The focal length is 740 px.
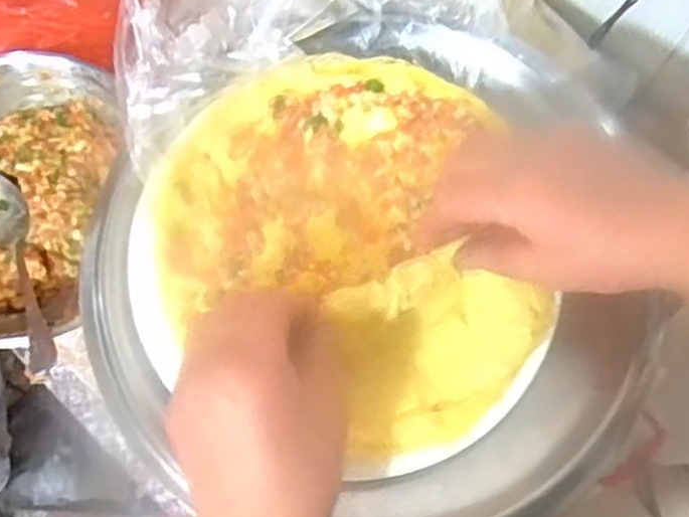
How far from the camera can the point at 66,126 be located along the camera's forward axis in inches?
20.23

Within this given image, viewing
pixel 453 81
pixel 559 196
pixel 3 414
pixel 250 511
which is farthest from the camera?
pixel 3 414

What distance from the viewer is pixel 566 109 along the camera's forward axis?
43.3 cm

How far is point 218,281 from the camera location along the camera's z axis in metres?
0.403

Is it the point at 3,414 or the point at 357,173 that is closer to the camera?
the point at 357,173

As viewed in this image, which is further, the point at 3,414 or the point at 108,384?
the point at 3,414

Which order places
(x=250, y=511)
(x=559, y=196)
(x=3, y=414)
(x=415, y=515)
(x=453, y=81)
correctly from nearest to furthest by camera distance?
(x=250, y=511) < (x=559, y=196) < (x=415, y=515) < (x=453, y=81) < (x=3, y=414)

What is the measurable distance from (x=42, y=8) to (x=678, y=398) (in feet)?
2.945

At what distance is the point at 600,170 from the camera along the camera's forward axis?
32.5cm

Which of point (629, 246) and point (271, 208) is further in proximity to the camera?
point (271, 208)

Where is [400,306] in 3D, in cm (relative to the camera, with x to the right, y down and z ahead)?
(2.9, 2.5, 38.7)

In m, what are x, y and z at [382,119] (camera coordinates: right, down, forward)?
(0.022, -0.080, 0.428)

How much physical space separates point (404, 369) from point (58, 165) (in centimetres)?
28.1

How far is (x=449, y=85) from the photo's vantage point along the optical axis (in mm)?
436

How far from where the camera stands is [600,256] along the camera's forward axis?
332mm

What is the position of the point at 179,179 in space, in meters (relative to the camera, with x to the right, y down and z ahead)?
(-0.090, -0.043, 0.411)

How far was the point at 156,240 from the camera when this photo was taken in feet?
1.319

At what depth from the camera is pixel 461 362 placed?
397mm

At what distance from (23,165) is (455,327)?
310mm

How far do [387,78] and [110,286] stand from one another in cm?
19.6

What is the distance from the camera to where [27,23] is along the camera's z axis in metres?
0.496

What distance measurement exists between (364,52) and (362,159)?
0.236 feet

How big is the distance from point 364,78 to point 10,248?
0.260 metres
